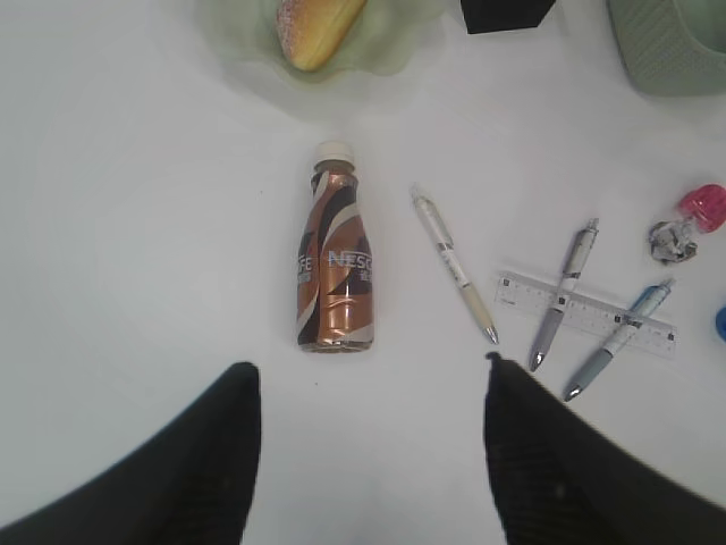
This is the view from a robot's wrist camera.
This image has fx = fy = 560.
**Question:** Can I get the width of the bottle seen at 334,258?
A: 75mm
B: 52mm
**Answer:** B

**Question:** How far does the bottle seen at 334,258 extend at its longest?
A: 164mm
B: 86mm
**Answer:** A

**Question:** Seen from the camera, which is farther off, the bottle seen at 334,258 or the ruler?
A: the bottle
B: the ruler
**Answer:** B

